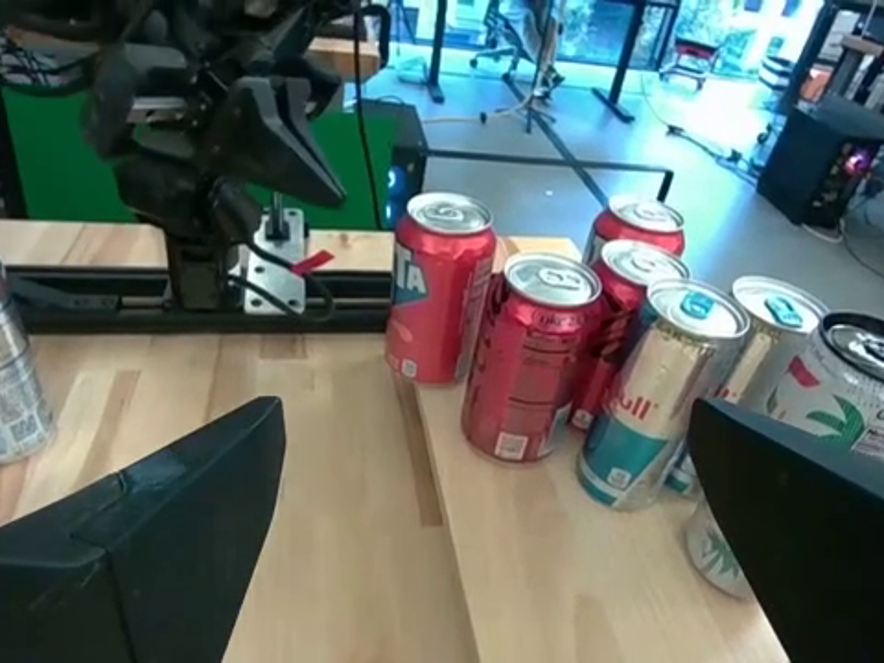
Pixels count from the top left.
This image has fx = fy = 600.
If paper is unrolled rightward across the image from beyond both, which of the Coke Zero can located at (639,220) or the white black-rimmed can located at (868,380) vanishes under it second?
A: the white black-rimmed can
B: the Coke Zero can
A
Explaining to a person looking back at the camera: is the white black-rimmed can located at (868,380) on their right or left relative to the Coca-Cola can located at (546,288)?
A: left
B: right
A
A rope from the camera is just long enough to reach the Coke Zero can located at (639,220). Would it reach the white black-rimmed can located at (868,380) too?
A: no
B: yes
B
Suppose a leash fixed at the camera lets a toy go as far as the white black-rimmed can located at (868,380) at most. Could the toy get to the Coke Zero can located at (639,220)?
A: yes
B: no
B
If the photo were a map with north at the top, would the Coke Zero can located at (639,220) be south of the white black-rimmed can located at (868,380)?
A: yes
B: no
B
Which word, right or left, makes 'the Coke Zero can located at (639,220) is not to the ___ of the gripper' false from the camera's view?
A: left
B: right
B
